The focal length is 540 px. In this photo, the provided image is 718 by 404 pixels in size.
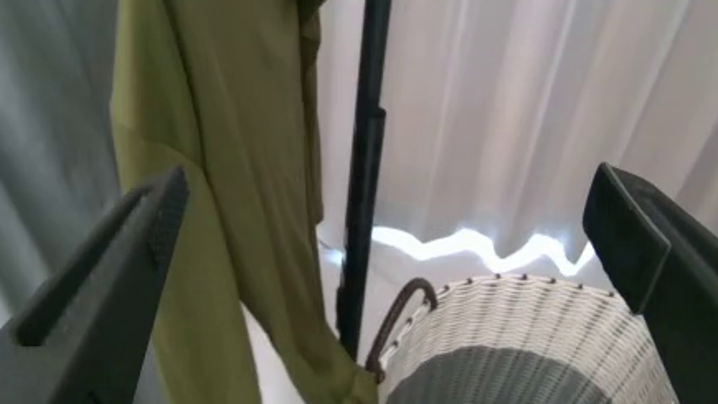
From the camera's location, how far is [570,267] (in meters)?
1.517

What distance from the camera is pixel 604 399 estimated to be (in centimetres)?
78.9

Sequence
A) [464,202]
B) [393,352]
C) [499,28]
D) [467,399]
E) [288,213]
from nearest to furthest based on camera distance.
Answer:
[288,213] → [393,352] → [467,399] → [499,28] → [464,202]

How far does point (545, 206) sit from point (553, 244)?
14.0 cm

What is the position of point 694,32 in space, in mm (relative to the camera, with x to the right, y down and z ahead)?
(732, -371, 1161)

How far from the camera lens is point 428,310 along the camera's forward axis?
0.690 metres

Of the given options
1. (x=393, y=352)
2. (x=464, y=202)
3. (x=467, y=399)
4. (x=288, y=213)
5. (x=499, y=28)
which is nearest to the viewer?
(x=288, y=213)

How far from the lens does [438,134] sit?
4.330 ft

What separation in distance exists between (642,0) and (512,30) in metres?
0.271

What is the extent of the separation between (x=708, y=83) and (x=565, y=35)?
375 mm

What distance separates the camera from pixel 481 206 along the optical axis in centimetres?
146.9

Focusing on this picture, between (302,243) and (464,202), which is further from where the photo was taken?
(464,202)

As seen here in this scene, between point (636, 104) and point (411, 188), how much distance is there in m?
0.576

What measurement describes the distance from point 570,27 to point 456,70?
0.256m

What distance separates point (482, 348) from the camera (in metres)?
0.810

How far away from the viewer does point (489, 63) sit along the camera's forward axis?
120.9cm

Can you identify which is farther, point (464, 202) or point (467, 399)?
point (464, 202)

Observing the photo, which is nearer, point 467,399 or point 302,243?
point 302,243

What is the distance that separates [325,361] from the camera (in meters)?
0.533

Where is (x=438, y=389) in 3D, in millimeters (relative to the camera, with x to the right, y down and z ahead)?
(125, 297, 849)

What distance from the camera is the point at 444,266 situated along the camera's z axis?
1.490 meters

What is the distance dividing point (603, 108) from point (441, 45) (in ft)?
1.409

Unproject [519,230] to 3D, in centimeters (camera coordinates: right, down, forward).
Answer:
(45.1, 7.8, 151.3)
